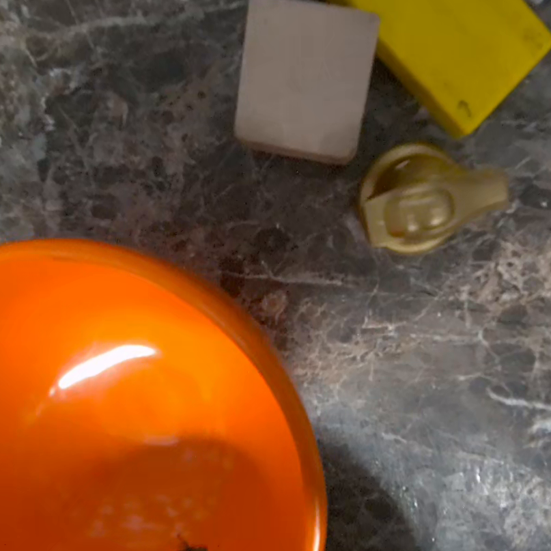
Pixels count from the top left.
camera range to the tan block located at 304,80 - 4.2 inches
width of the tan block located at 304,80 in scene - 1.2 inches
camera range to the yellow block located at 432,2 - 4.5 inches
